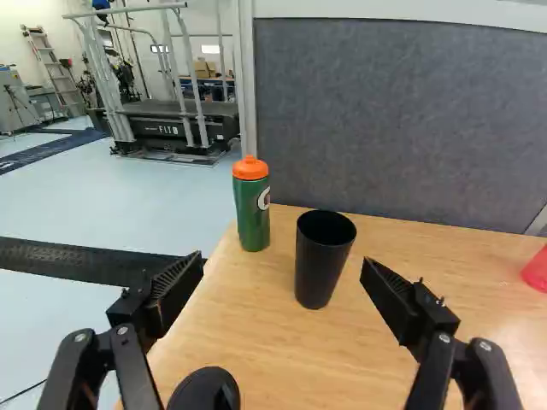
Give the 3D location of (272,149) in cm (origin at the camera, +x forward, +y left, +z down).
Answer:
(58.7, 2.5, -18.7)

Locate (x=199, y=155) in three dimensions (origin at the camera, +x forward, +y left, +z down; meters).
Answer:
(2.699, 1.079, -0.779)

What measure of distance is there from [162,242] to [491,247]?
1744 mm

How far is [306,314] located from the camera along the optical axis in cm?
36.9

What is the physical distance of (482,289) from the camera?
1.361 ft

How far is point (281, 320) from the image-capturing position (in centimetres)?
35.9

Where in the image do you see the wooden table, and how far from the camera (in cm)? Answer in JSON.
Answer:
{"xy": [409, 266], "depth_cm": 46.3}

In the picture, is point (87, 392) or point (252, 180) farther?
point (252, 180)

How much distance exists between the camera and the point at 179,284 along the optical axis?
0.143 metres

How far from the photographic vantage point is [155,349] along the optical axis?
319mm

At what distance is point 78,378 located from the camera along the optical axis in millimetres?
81

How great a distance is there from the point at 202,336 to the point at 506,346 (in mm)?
509

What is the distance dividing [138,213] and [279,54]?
188.5 centimetres

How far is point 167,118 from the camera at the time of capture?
251.8 cm

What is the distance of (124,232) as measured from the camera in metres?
1.590

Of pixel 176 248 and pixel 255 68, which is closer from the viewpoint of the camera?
pixel 255 68

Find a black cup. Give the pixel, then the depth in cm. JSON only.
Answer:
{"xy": [320, 266], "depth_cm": 29.7}

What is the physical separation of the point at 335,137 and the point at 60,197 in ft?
9.084

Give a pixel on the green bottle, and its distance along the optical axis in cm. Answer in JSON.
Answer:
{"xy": [253, 209], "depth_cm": 41.5}

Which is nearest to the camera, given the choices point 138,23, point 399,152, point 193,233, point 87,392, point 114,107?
point 87,392
